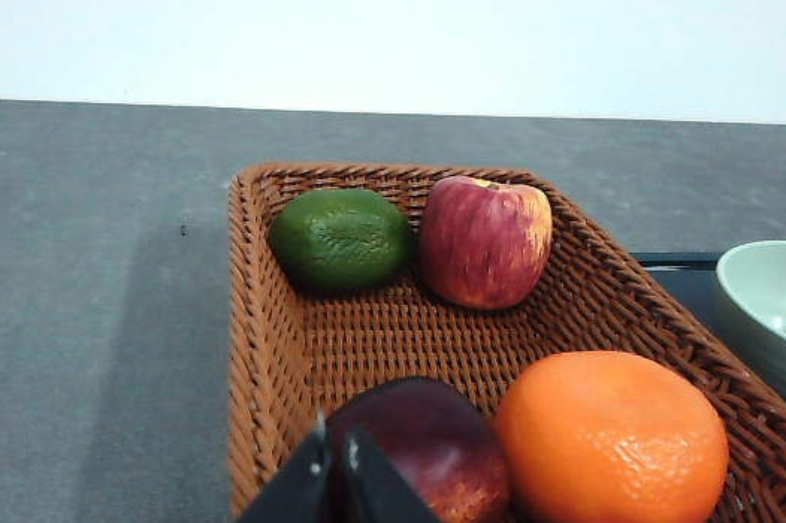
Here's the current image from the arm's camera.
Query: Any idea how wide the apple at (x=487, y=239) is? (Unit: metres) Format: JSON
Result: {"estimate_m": 0.068}
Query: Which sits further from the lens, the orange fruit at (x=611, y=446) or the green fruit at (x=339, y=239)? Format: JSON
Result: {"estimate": "green fruit"}
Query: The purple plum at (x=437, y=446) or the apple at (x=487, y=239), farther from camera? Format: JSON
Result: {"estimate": "apple"}
